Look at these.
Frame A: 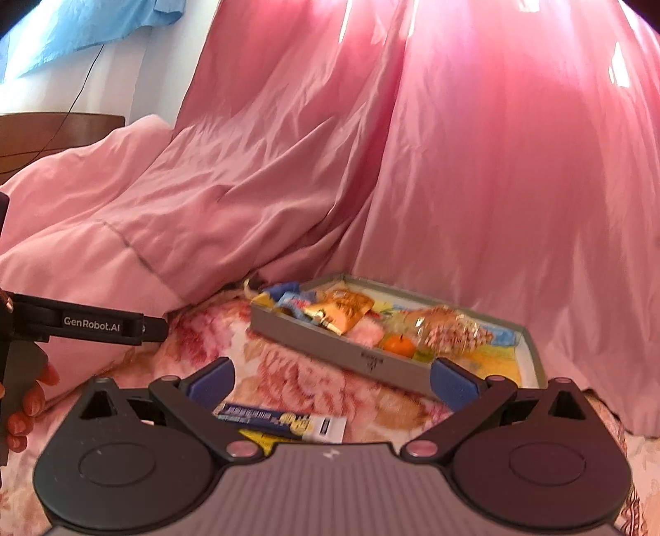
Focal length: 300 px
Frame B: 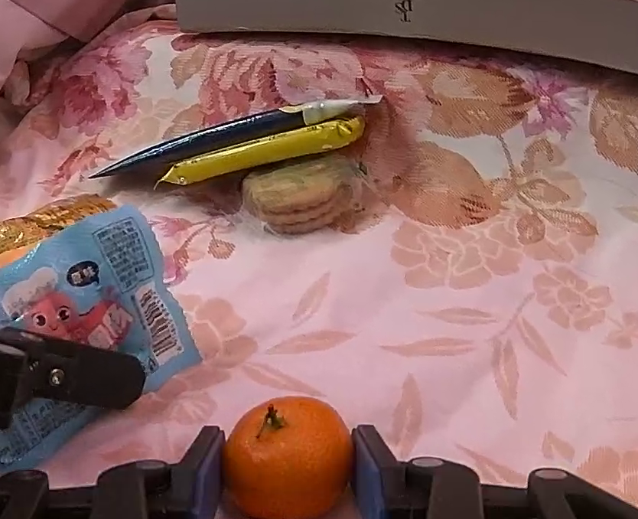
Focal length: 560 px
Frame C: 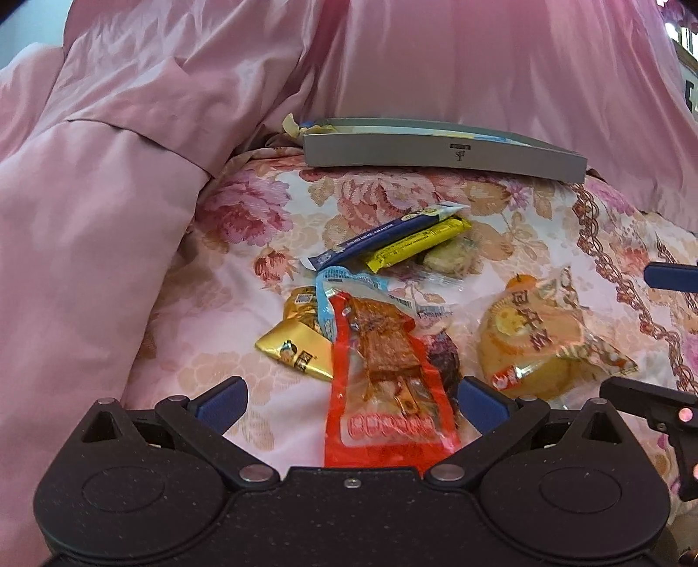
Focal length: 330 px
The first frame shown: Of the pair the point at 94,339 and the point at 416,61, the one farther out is the point at 416,61.
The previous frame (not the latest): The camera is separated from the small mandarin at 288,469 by 11.5 cm.
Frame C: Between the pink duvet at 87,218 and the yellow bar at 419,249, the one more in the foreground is the pink duvet.
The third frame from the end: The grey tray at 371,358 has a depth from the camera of 28.6 cm.
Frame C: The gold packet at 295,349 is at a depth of 20.9 cm.
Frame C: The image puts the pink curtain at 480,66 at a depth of 45.3 cm.
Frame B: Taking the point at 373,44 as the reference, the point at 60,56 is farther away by 10.1 cm.
